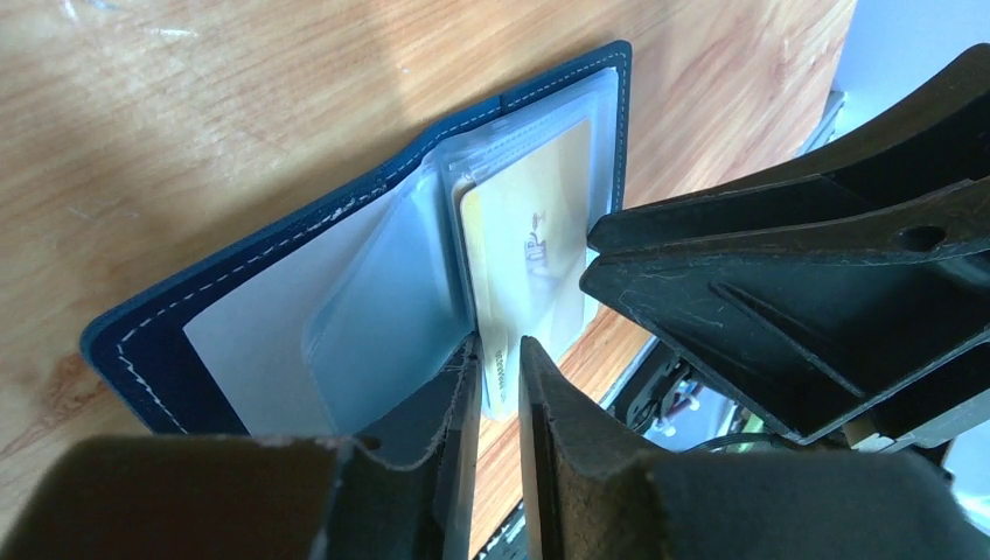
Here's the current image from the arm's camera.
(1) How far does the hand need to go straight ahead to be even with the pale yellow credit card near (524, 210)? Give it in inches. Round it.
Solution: 1in.
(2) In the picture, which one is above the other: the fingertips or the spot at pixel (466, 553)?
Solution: The fingertips.
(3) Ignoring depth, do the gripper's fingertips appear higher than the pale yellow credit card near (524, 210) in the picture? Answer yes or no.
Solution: No.
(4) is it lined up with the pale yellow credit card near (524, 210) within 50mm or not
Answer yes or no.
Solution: Yes.
